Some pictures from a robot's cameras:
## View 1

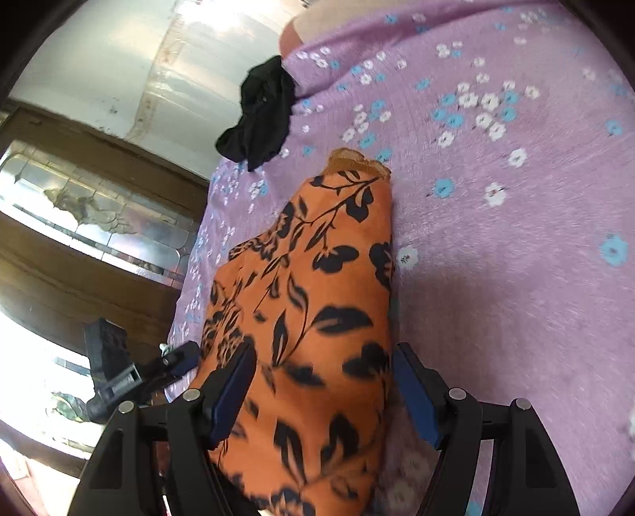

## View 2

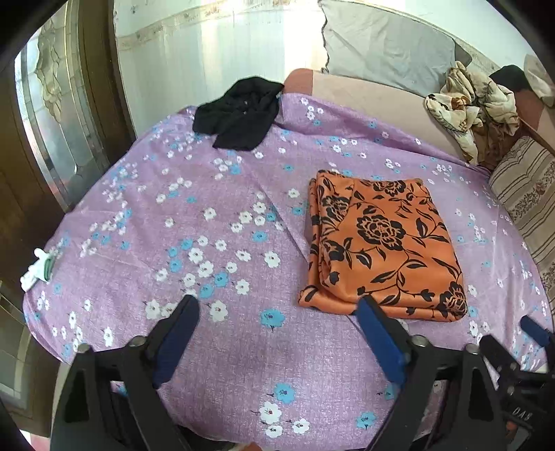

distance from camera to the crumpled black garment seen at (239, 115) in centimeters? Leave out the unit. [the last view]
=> 50.1
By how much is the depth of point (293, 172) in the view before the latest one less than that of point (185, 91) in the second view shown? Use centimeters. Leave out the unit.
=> 44.2
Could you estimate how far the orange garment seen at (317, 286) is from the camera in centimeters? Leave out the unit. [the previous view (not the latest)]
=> 14.0
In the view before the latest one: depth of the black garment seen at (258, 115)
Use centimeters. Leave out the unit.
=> 42.7
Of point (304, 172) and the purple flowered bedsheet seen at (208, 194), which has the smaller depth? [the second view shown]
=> purple flowered bedsheet seen at (208, 194)
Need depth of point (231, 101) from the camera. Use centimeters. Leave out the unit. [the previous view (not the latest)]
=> 71.0
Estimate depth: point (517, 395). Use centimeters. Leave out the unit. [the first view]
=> 8.6
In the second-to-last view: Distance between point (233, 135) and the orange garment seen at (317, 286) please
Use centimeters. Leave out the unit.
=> 51.5
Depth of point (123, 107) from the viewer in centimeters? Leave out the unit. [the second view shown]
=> 73.5
